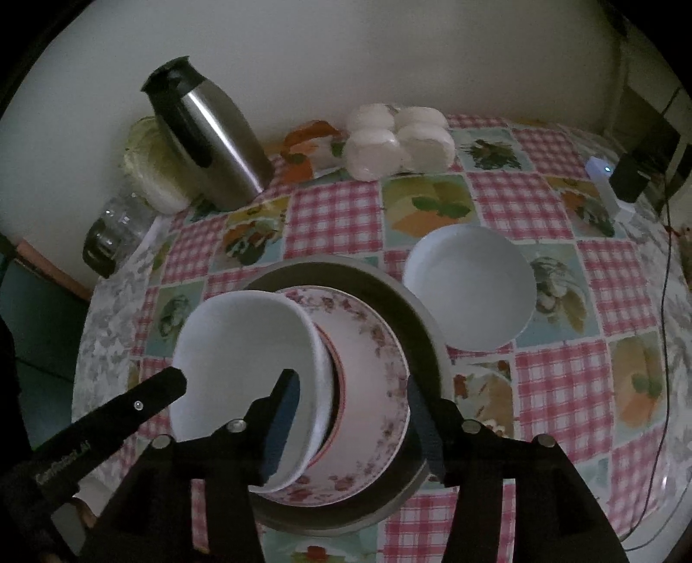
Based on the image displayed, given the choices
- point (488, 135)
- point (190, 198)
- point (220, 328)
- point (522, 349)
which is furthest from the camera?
point (190, 198)

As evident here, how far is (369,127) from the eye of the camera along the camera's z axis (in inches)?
11.32

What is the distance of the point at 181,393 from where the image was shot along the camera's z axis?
5.07 inches

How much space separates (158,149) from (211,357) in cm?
39.0

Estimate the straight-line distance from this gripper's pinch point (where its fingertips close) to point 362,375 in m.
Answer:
0.08

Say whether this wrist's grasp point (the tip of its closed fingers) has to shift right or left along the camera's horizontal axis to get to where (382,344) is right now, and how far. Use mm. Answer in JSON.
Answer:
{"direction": "right", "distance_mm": 23}

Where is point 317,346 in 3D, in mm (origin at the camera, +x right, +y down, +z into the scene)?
(-15, 19, 122)

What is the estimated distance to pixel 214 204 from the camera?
39.2 cm

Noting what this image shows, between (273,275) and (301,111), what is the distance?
0.39 m

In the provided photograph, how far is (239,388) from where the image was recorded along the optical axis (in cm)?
17.1

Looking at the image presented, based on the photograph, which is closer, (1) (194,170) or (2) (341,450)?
(2) (341,450)

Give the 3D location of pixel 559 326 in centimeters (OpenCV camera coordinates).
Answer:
(21.2, 2.1, 20.8)

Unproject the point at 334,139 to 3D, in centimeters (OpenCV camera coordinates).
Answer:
(-2.5, -26.9, 37.1)

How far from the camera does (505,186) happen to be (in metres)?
0.28

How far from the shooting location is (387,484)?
0.15 m

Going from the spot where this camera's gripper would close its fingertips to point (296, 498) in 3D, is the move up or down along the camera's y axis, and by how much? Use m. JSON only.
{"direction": "down", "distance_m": 0.108}

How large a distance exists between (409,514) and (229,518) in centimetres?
20.8

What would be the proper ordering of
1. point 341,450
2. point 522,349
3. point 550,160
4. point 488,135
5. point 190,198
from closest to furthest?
point 341,450
point 522,349
point 550,160
point 488,135
point 190,198

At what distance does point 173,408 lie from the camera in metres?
0.13

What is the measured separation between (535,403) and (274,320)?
23.4 centimetres

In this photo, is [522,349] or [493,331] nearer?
[493,331]

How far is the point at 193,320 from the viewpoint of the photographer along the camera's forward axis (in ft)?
0.49

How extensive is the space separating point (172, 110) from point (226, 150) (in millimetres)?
116

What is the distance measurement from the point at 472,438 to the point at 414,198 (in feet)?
0.98

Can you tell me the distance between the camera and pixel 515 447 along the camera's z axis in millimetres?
63

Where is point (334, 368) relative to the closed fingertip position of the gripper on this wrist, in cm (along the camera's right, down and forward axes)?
(-1.1, 0.0, 2.2)

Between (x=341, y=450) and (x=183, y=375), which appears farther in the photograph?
(x=341, y=450)
